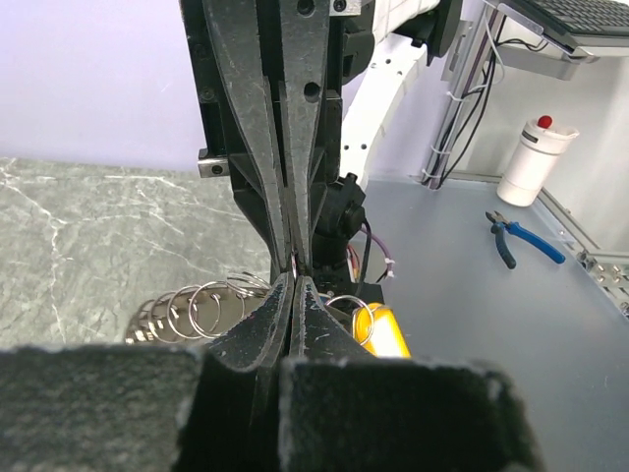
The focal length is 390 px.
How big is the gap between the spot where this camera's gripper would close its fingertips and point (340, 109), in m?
0.098

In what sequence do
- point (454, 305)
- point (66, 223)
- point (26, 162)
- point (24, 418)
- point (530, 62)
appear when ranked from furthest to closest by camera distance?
point (26, 162) > point (530, 62) > point (66, 223) > point (454, 305) > point (24, 418)

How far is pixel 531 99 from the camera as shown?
808 millimetres

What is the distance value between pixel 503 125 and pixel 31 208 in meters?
0.922

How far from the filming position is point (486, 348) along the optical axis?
49.3cm

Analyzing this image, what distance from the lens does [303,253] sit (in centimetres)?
15.5

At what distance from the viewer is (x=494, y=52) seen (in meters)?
0.650

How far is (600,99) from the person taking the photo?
0.811m

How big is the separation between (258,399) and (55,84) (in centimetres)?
82.3

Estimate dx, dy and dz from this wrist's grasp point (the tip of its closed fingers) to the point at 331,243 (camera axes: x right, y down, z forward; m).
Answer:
(0.031, -0.011, 0.370)

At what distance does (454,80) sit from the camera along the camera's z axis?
2.274 ft

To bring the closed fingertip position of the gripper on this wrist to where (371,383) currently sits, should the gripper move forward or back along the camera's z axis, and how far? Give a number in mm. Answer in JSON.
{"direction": "back", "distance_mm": 117}

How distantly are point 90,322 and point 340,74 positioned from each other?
42.7cm

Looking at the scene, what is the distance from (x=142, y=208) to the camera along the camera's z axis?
2.083ft

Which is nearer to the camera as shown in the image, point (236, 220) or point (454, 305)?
point (454, 305)

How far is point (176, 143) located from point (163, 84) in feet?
0.375

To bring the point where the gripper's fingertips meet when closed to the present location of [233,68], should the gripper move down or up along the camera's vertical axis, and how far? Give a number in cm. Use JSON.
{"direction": "up", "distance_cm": 8.7}

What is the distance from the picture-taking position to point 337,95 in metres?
0.195

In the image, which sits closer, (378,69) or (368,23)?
(368,23)

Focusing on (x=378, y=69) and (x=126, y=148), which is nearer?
(x=378, y=69)

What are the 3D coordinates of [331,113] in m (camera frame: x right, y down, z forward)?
(0.009, -0.063, 0.193)

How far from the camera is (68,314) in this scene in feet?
1.508

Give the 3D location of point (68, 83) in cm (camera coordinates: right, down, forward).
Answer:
(-43.4, -27.5, 67.4)

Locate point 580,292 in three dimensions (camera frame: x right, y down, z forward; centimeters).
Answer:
(42.4, 8.6, 60.4)

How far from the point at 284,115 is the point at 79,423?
147 millimetres

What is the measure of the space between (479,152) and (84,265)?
0.810 metres

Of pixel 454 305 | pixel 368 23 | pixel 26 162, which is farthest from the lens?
pixel 26 162
